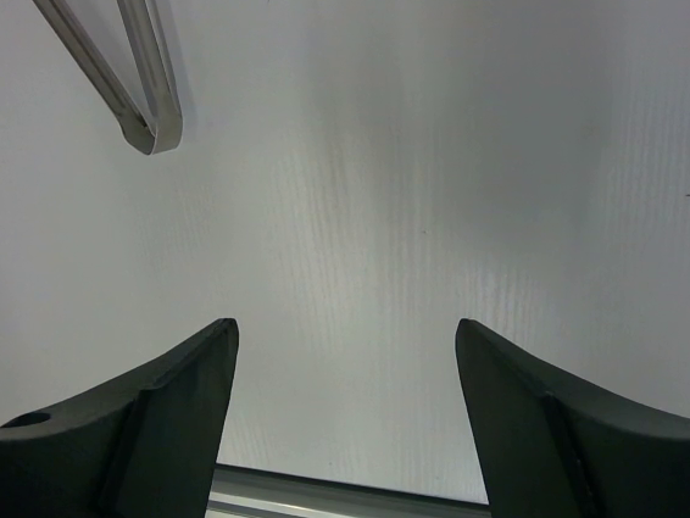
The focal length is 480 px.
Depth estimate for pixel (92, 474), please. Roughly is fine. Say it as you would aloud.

Seven centimetres.

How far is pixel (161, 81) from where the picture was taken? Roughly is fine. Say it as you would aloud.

Twenty-five centimetres.

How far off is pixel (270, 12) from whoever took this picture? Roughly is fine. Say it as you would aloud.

Twenty-three centimetres.

